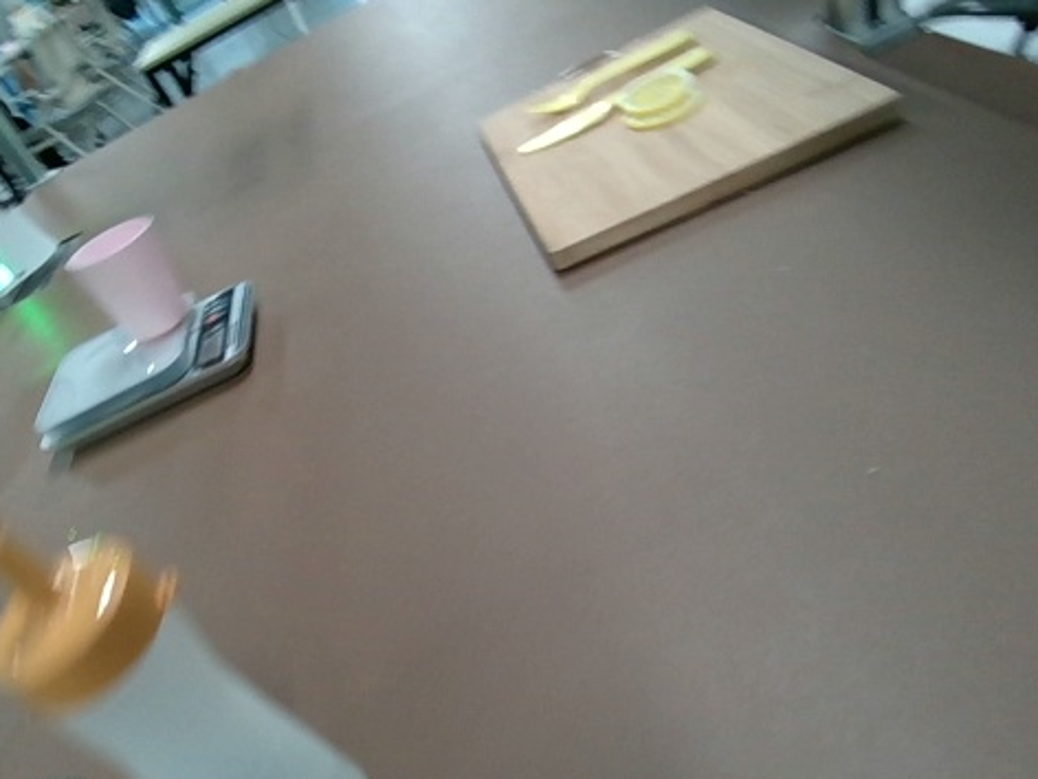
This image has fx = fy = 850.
For an observer way out past the orange cap near (80, 621) and the pink cup, facing the camera, which would be the foreground object, the pink cup or the orange cap near (80, 621)?
Options: the pink cup | the orange cap
the pink cup
Would it be accurate to say the pink cup is farther from the camera than the orange cap near (80, 621)?
Options: yes | no
yes
Suppose the image is a map with north at the top. Is the orange cap near (80, 621) north of the pink cup?
Options: yes | no
no
